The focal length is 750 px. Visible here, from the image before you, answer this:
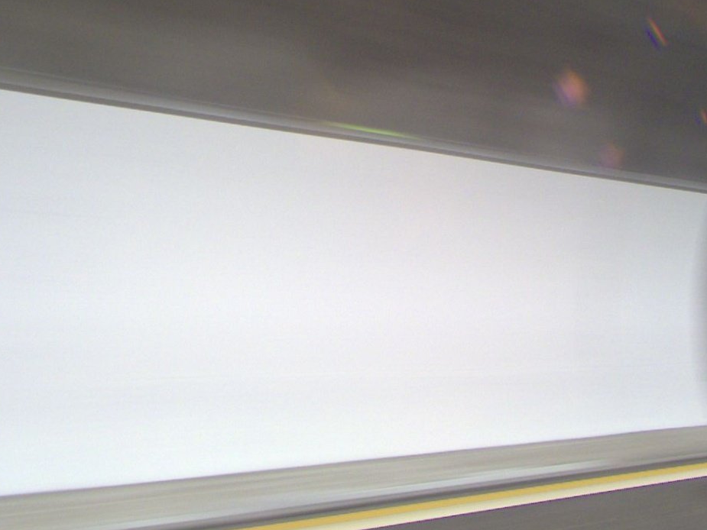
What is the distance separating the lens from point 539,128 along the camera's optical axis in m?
8.47

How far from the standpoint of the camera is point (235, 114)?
670 centimetres

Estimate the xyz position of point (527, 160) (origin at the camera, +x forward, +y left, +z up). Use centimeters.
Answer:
(855, -194, 111)

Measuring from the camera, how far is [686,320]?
10.5 m

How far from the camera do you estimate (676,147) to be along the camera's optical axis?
9.67 meters

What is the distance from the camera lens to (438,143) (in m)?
7.83

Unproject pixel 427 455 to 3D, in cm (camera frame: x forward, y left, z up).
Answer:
(749, -74, -184)

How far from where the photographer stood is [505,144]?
327 inches

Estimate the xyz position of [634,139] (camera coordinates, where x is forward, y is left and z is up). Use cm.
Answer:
(925, -335, 144)

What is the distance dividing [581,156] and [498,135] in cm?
131

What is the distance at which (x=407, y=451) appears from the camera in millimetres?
7546

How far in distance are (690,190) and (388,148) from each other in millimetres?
4788

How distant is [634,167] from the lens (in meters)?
9.43

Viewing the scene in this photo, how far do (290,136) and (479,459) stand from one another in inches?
136

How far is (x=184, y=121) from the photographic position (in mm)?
6467
